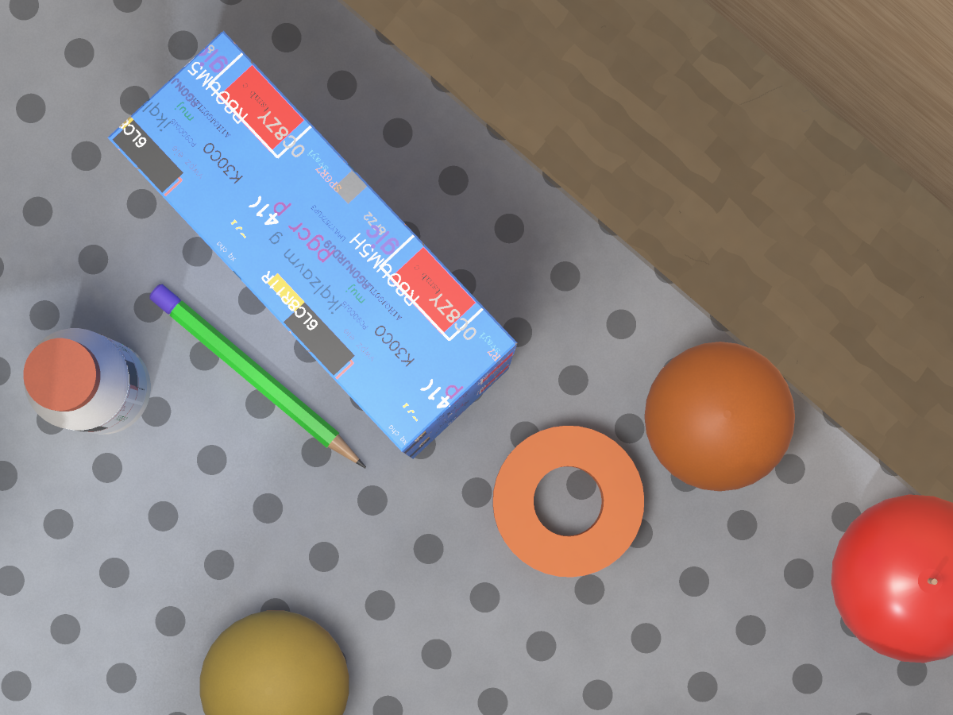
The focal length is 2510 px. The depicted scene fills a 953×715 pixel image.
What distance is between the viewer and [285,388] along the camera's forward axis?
115.4 cm

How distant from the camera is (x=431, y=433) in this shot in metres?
1.055

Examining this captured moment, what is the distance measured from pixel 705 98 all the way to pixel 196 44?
731mm

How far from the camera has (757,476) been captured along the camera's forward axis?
1.112 meters

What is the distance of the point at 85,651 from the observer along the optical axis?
3.782ft

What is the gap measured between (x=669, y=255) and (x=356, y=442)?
2.319 ft

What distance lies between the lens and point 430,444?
1159 millimetres

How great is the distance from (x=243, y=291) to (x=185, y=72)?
0.215 m

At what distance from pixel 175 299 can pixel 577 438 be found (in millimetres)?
195

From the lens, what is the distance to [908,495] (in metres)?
1.120

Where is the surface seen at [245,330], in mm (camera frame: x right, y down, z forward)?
(-107, -13, 1161)

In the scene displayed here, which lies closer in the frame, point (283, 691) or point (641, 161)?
point (283, 691)

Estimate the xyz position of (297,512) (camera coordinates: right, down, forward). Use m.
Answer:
(-0.083, 0.072, 1.157)

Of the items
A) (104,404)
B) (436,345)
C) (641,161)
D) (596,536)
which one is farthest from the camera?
(641,161)

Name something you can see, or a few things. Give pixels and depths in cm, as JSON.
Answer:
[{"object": "box", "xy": [316, 245], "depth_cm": 95.8}, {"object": "bottle", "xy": [86, 382], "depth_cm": 103.3}]

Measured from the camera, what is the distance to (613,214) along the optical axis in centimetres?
182.9

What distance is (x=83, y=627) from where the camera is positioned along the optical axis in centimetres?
115.3

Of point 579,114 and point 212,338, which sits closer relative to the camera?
point 212,338
